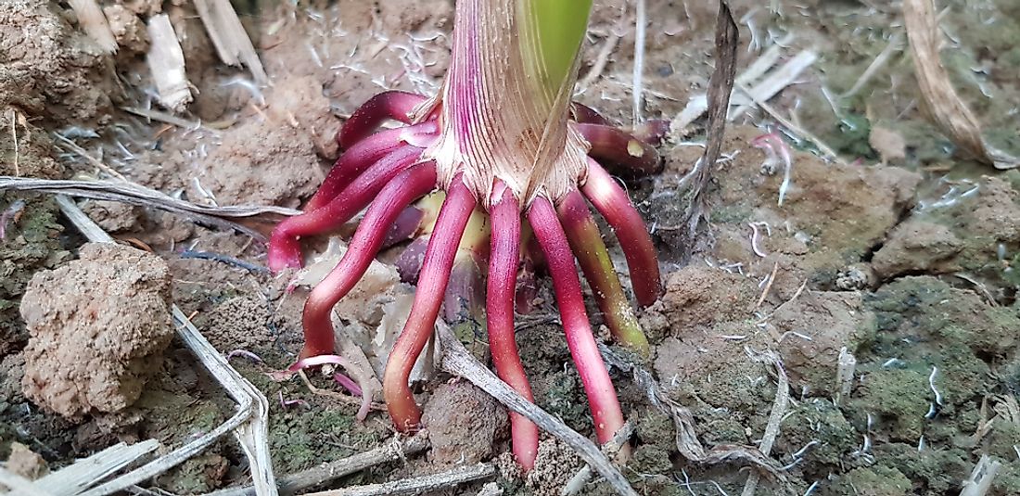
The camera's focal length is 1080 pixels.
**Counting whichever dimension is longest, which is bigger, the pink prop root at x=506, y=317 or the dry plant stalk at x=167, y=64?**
pink prop root

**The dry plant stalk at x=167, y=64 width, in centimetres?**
0.9

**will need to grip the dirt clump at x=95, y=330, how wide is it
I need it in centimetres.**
3.4

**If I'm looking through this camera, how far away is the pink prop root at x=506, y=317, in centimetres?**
21.6

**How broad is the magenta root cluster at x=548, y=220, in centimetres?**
7.6

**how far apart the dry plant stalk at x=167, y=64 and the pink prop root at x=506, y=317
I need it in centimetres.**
12.8

